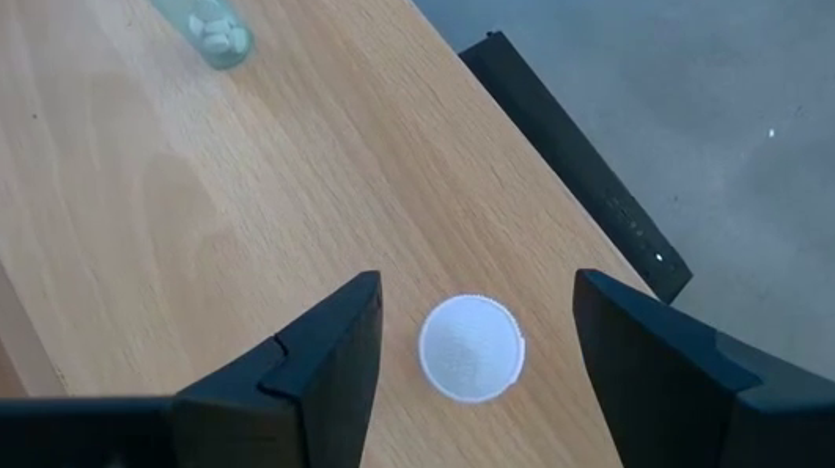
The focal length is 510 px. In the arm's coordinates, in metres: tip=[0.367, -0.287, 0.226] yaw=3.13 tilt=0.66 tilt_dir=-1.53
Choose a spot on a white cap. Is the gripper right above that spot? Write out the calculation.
White cap: pixel (470, 344)
Going straight down, the gripper lands at: (483, 301)
Gap right in the image: about -0.003 m
Gap up in the image: about -0.010 m
Image right, in the arm's axes = (cos(yaw), sin(yaw)) = (cos(3.13), sin(3.13)) = (-1.000, 0.012)
Image up, in the arm's axes = (-sin(yaw), cos(yaw)) = (-0.012, -1.000)
Move = gap right * image right + gap up * image up = -0.003 * (-1.000, 0.012) + (-0.010) * (-0.012, -1.000) = (0.003, 0.010) m
New position = tip + move = (0.367, -0.287) + (0.003, 0.010) = (0.370, -0.277) m
Length of the move = sqrt(0.003^2 + 0.010^2) = 0.010 m
Lined up (within 0.02 m)? 0.010 < 0.02, so yes
